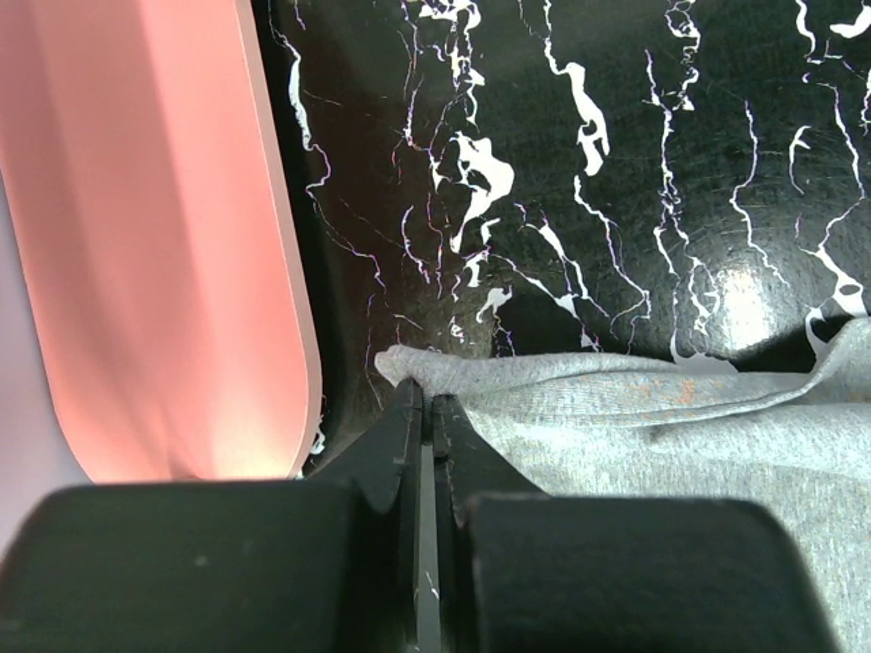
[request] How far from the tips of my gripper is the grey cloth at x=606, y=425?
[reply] Right now, the grey cloth at x=606, y=425 is 10.5 cm from the gripper tips.
